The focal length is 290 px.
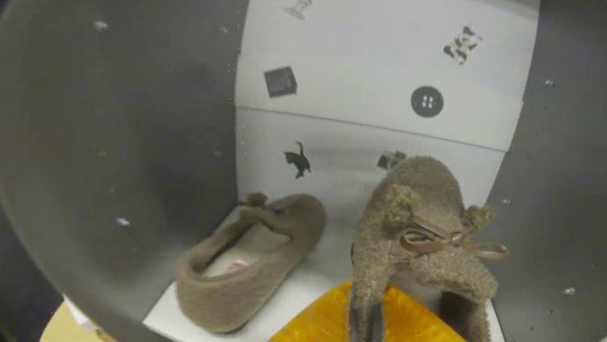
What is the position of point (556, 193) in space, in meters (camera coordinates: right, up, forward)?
(0.215, -0.021, 0.175)

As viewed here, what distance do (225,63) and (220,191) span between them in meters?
0.18

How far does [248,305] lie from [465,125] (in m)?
0.31

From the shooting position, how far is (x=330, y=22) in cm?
28.9

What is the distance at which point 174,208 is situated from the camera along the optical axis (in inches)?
10.53

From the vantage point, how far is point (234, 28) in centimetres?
29.5

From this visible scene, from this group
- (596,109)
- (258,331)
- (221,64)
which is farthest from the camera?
(221,64)

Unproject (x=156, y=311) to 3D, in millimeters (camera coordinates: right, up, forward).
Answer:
(-151, -149, 219)

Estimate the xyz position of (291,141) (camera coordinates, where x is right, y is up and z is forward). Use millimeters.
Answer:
(-16, 41, 354)

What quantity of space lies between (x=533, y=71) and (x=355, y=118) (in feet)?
0.75

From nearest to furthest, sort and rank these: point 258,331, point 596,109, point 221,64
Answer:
point 596,109
point 258,331
point 221,64

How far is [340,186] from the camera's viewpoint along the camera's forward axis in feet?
1.19

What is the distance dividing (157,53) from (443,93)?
294 mm

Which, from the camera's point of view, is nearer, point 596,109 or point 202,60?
point 596,109

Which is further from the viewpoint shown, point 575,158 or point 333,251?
point 333,251

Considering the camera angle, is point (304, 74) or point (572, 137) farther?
point (304, 74)

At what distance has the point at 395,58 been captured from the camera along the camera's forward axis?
28.6cm

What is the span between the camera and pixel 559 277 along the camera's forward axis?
0.465 ft

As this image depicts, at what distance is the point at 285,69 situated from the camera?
0.32m

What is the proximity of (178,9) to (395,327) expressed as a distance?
0.978 feet

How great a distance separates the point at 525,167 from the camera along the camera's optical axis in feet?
0.78

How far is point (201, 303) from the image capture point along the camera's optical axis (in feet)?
0.60

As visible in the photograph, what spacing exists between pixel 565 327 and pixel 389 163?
27.7 cm
